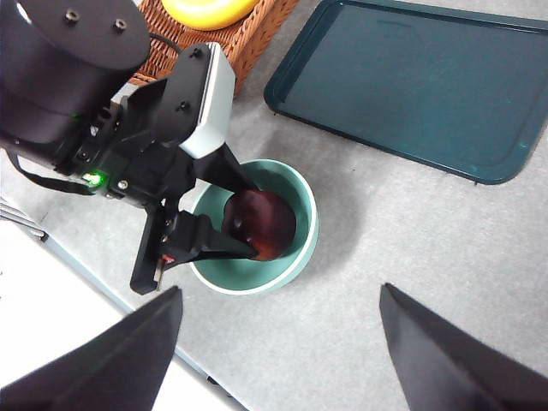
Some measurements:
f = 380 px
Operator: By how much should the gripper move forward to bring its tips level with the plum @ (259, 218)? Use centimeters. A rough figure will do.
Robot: 17 centimeters
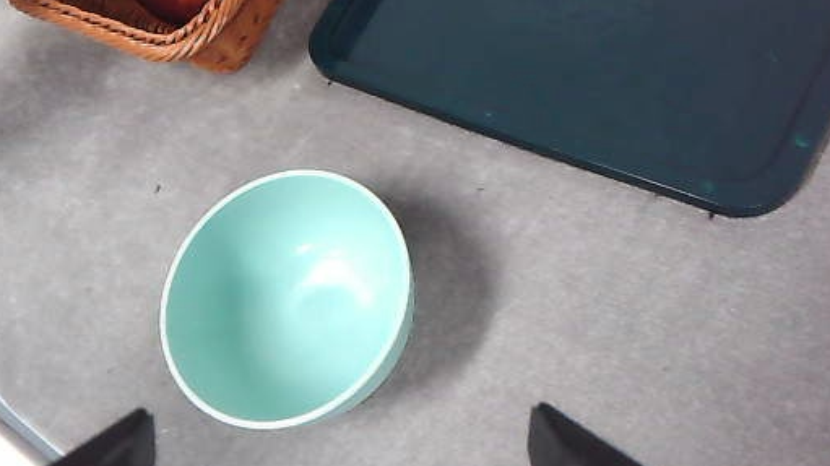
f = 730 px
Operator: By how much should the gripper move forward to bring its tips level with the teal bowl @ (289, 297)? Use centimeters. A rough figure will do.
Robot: 24 centimeters
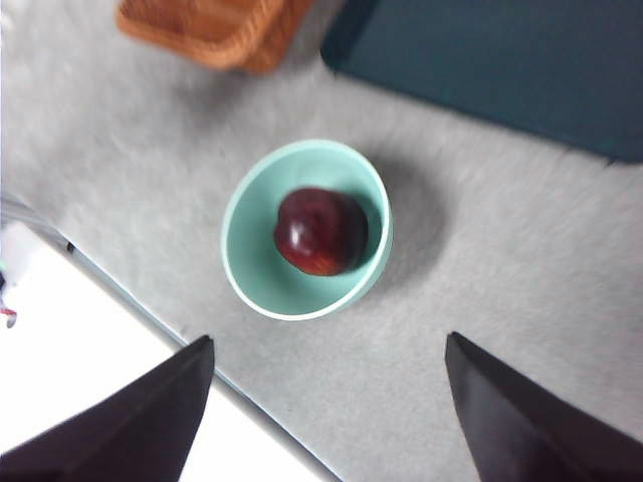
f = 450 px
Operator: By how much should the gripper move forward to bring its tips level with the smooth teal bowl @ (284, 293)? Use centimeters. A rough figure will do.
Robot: 17 centimeters
